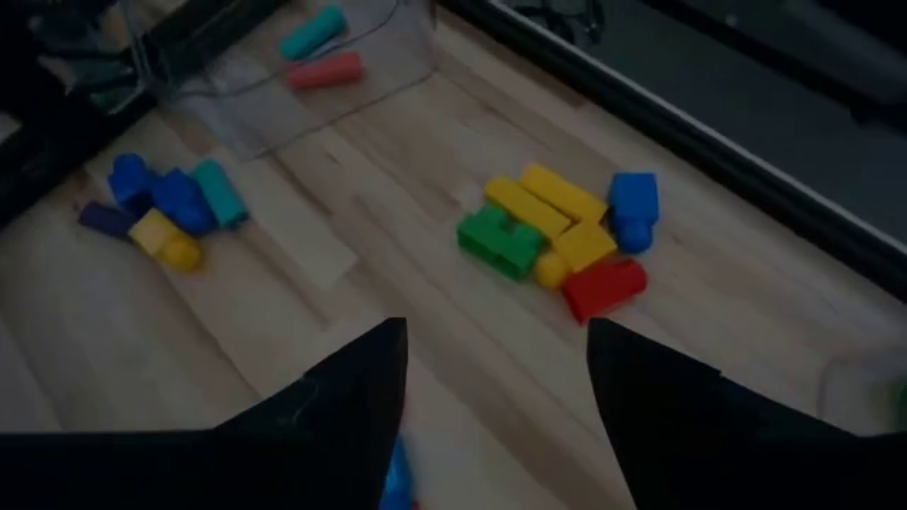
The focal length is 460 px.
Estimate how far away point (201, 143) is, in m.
0.470
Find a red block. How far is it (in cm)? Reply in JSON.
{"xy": [610, 282], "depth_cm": 33.6}
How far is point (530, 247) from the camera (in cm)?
35.5
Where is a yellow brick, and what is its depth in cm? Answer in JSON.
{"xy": [546, 184], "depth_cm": 38.7}
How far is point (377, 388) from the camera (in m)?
0.079
